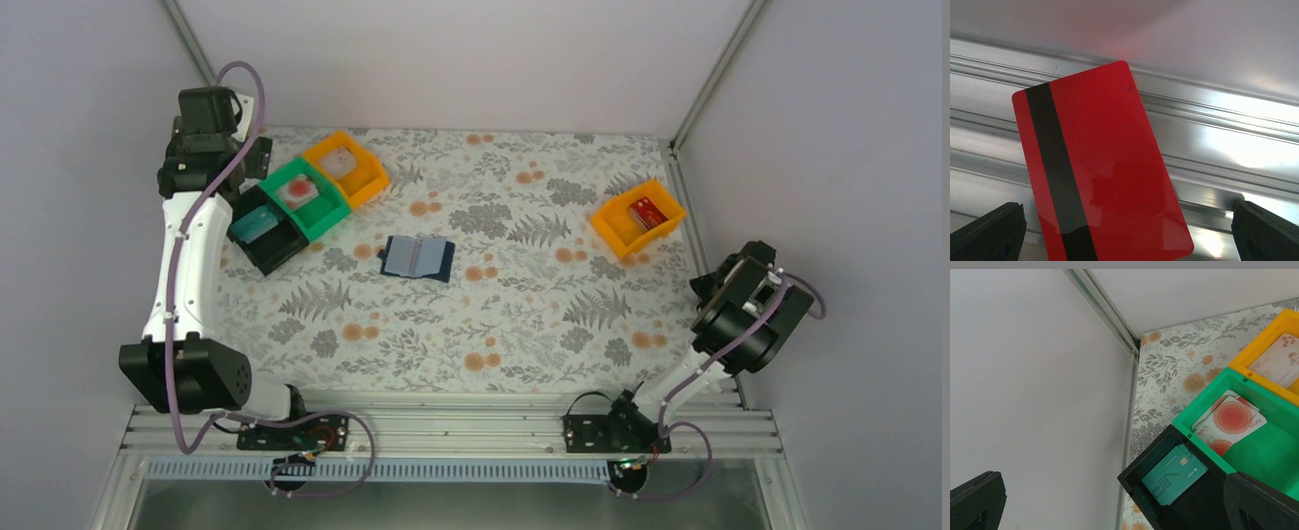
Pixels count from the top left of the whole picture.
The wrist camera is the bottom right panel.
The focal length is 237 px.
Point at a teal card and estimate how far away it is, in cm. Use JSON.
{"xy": [1174, 474], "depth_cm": 38.3}
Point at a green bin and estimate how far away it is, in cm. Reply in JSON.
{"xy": [1293, 464], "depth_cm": 33.0}
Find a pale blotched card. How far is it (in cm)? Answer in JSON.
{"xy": [1285, 358], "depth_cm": 35.1}
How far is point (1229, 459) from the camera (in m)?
0.37
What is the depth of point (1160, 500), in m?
0.38
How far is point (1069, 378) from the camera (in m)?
0.40
